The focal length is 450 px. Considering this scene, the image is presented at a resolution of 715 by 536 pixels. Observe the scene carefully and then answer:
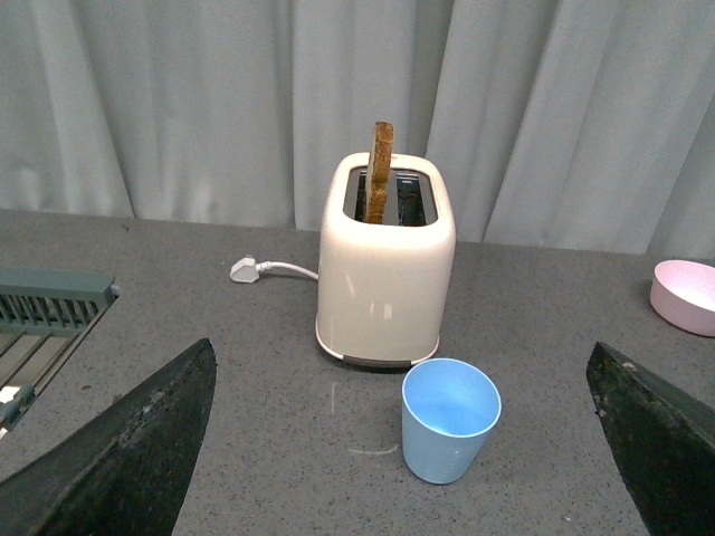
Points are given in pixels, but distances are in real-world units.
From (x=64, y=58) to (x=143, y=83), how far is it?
101mm

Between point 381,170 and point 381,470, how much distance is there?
263mm

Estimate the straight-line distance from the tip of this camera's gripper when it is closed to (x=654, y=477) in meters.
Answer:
0.052

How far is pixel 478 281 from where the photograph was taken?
63.8cm

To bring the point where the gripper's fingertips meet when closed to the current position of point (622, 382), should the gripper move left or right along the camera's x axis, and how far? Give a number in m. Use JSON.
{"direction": "right", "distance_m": 0.042}

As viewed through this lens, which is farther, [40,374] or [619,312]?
[619,312]

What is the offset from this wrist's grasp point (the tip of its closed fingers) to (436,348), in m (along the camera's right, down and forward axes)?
(0.076, 0.063, 0.386)

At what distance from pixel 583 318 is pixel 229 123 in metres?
0.563

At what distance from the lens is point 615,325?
57.0 centimetres

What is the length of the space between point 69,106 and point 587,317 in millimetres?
784

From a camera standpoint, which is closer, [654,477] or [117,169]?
[654,477]

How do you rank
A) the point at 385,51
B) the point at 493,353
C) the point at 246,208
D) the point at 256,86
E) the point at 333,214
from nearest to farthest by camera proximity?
the point at 333,214 → the point at 493,353 → the point at 385,51 → the point at 256,86 → the point at 246,208

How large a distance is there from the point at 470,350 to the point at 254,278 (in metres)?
0.296

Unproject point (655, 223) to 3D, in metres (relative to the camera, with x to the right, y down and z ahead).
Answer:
(0.466, -0.079, 0.691)

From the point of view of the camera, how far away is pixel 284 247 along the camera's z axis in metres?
0.689

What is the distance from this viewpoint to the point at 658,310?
587mm

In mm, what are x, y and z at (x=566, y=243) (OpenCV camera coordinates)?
(343, -50, 725)

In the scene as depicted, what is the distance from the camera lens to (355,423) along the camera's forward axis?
426 millimetres

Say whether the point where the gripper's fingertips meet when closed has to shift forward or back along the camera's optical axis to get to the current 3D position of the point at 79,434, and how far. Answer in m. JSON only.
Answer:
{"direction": "back", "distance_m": 0.033}

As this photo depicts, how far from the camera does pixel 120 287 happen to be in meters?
0.588

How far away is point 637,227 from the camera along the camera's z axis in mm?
696

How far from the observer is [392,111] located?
620 mm

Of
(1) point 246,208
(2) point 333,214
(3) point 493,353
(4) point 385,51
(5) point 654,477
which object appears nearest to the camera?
(5) point 654,477

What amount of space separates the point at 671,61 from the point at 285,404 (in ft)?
2.072

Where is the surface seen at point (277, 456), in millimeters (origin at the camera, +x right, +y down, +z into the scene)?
(-70, 160, 392)

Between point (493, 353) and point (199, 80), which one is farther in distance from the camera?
point (199, 80)

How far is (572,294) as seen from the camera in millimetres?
622
